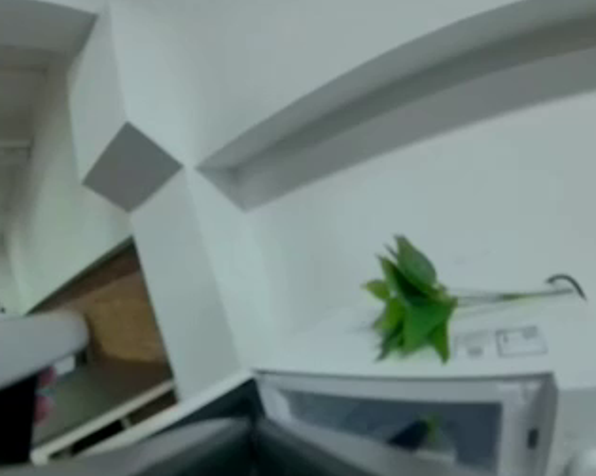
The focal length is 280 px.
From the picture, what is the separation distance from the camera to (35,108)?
2002 mm

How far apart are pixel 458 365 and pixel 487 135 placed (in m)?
0.55

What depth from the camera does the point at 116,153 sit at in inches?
29.48

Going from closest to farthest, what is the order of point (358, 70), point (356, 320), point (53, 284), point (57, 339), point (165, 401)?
point (57, 339) → point (356, 320) → point (358, 70) → point (165, 401) → point (53, 284)

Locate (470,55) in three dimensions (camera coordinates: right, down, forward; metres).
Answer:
(0.392, -0.416, 0.570)

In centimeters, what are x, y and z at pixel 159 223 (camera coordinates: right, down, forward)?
(-44.9, -5.7, 87.2)

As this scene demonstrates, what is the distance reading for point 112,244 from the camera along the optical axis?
4.045 feet

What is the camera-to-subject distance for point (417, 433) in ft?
1.18

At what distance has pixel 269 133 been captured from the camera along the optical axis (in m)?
0.76

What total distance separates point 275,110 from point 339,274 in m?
0.45

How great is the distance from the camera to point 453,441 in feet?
1.14

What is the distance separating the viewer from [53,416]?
82.9 cm

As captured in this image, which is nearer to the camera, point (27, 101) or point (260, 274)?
point (260, 274)

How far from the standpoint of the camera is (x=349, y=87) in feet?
2.07

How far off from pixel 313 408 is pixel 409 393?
263 millimetres

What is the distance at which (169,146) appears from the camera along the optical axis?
2.482 ft

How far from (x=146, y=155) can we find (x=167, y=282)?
415mm

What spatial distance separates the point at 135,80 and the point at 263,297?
0.78 m

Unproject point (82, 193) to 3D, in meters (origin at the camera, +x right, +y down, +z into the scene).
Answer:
(-1.248, -0.306, 1.405)

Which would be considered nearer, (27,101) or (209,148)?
(209,148)

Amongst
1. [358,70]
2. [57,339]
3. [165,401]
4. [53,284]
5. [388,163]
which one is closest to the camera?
[57,339]

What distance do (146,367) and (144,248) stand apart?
0.92 metres

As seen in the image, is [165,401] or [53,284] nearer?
[165,401]
